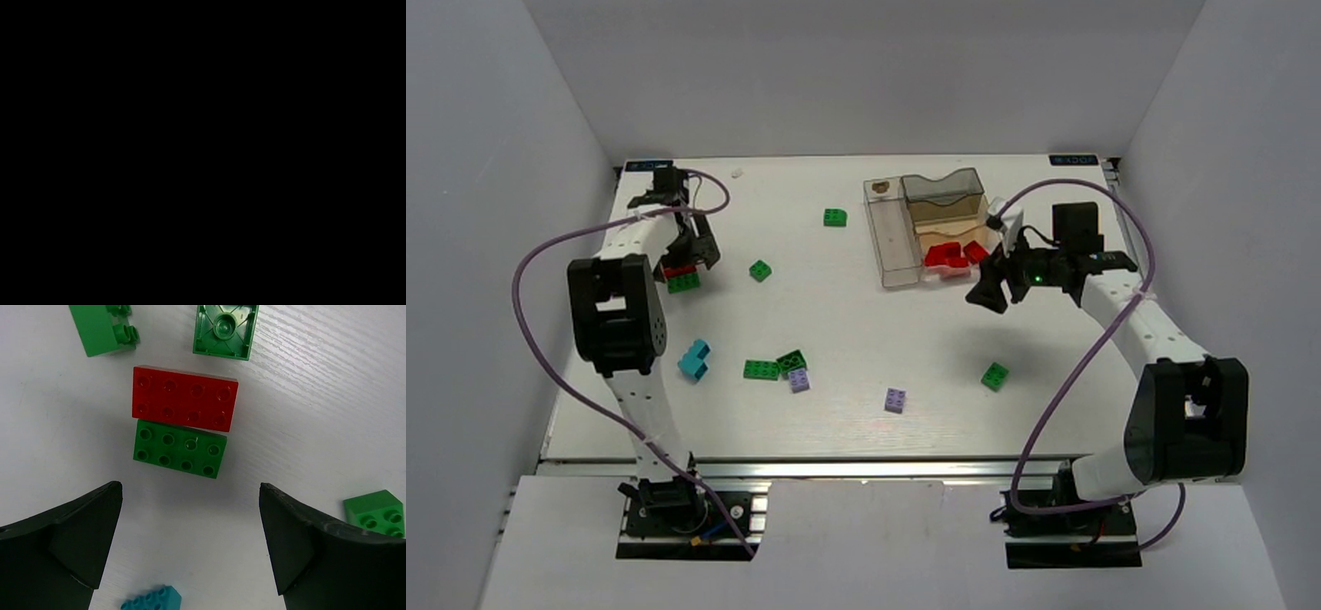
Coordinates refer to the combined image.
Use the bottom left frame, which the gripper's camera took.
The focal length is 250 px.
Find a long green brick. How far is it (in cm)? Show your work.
Position in the image: (179, 449)
Opposite edges: (135, 438), (222, 457)
Size in pixels = sqrt((222 - 135)^2 + (457 - 438)^2) = 89 px
Real size ≈ 6.2 cm
Depth = focal length * real size / size in pixels = 250 * 6.2 / 89 = 17.4 cm
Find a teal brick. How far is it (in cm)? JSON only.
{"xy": [151, 599], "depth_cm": 24.0}
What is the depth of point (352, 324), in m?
0.14
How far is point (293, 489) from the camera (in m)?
0.19
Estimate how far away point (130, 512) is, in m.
0.21
